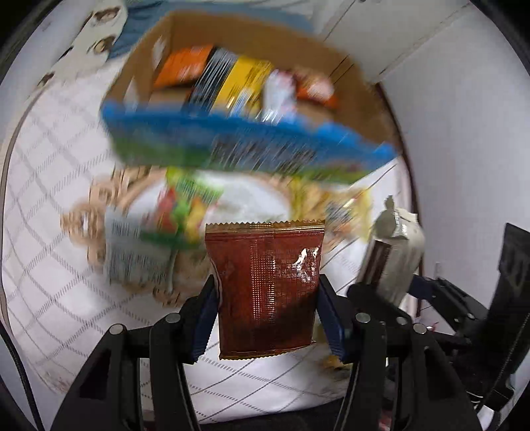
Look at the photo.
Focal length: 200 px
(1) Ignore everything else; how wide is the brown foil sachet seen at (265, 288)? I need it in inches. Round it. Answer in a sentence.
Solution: The brown foil sachet seen at (265, 288) has a width of 2in.
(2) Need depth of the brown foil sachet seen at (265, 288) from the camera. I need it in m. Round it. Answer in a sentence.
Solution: In this image, the depth of the brown foil sachet seen at (265, 288) is roughly 0.11m.
